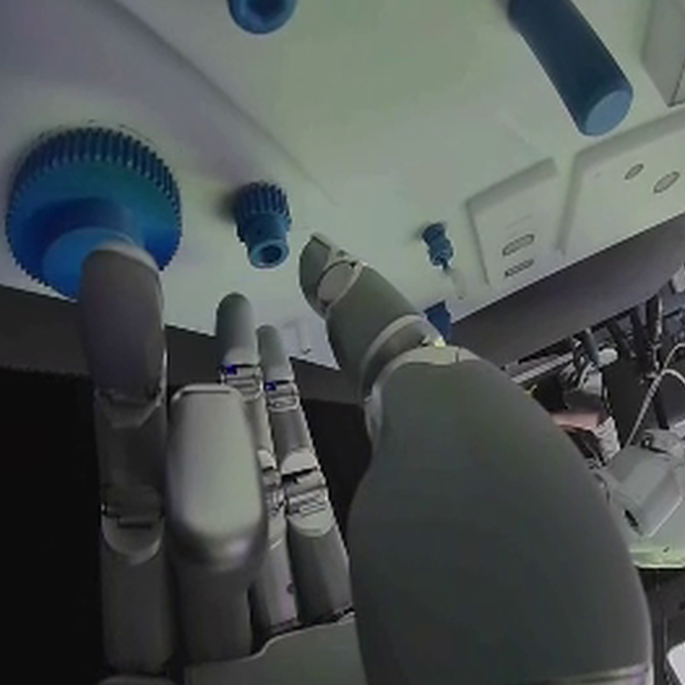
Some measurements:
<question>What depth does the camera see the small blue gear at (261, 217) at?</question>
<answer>12.9 cm.</answer>
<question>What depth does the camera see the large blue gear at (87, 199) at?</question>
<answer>9.1 cm.</answer>
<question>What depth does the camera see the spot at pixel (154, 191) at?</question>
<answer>10.2 cm.</answer>
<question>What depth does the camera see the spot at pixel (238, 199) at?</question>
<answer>13.4 cm.</answer>
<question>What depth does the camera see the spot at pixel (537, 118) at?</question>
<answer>13.2 cm.</answer>
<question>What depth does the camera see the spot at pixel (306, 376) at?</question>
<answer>36.0 cm.</answer>
